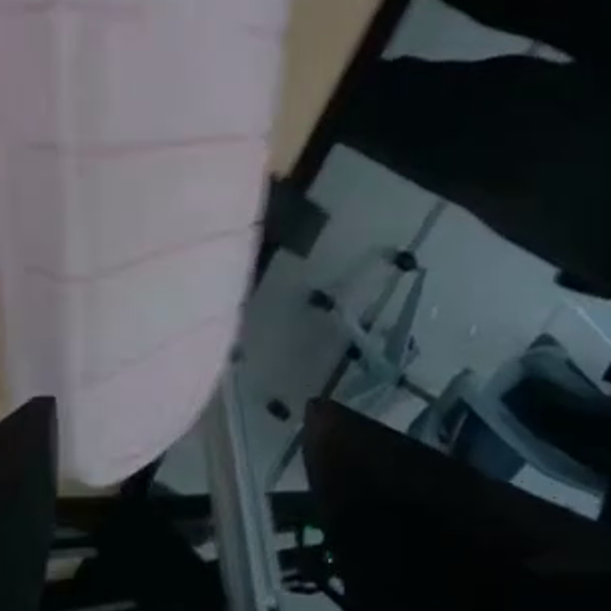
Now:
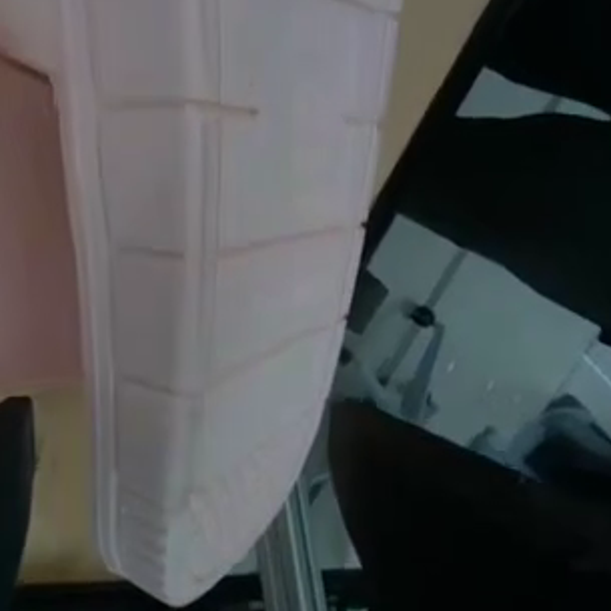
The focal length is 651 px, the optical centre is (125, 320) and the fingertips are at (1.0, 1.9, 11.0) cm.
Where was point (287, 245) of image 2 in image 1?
[184, 155]
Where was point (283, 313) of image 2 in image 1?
[186, 216]
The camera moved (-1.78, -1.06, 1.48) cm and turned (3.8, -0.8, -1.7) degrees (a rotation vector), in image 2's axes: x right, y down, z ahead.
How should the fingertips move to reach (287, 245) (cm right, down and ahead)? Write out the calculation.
Same point in image 1: (184, 155)
Lens distortion: small
Without the rotation = (184, 155) rotated by (-3.8, 0.8, 1.7) degrees = (196, 202)
Disparity in x = 196 − 287 = -91 px
Pixels from centre = 196 − 125 = 71 px
Depth = (focal length × move right − pixels from centre × move ahead) ÷ disparity = (651 × (-1.78) − 71 × 1.48) ÷ (-91) = (-1158.78 − 105.08) ÷ (-91) = -1263.86 ÷ (-91) = 13.9 cm
Right of the camera = (x − centre x) × depth ÷ focal length = (287 − 125) × 13.9 ÷ 651 = 3.5 cm
Down from the camera = (y − centre y) × depth ÷ focal length = (245 − 320) × 13.9 ÷ 651 = -1.6 cm
From the fingertips = (right, down, depth) − fingertips = (3.5, -1.6, 13.9) − (1.0, 1.9, 11.0) = (2.5, -3.5, 2.9) cm
Is that point where the fingertips would close? no
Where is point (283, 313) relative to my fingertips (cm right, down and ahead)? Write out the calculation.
Same point in image 1: (186, 216)
Lens distortion: small
Without the rotation = (186, 216) rotated by (-3.8, 0.8, 1.7) degrees = (197, 262)
Disparity in x = 197 − 283 = -86 px
Pixels from centre = 197 − 125 = 72 px
Depth = (focal length × move right − pixels from centre × move ahead) ÷ disparity = (651 × (-1.78) − 72 × 1.48) ÷ (-86) = (-1158.78 − 106.56) ÷ (-86) = -1265.34 ÷ (-86) = 14.7 cm
Right of the camera = (x − centre x) × depth ÷ focal length = (283 − 125) × 14.7 ÷ 651 = 3.6 cm
Down from the camera = (y − centre y) × depth ÷ focal length = (313 − 320) × 14.7 ÷ 651 = -0.2 cm
From the fingertips = (right, down, depth) − fingertips = (3.6, -0.2, 14.7) − (1.0, 1.9, 11.0) = (2.6, -2.1, 3.7) cm
Is that point where the fingertips would close? no
